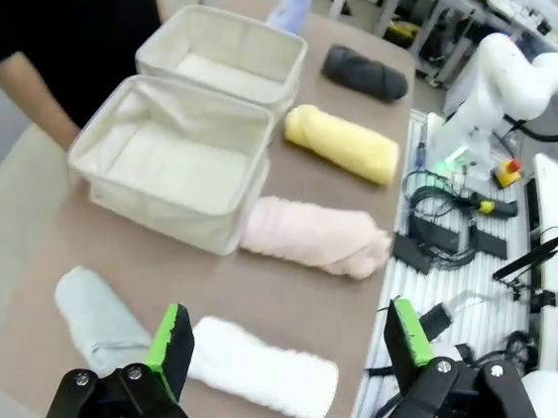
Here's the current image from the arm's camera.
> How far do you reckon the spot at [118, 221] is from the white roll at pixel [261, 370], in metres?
Around 0.345 m.
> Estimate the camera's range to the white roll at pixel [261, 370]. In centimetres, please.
Around 45.2 cm.
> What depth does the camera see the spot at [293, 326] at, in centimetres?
Around 55.4 cm.
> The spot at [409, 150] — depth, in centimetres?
Around 97.8 cm.
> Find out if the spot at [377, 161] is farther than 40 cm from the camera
Yep.
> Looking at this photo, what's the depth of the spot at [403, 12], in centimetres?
Around 239.5 cm.
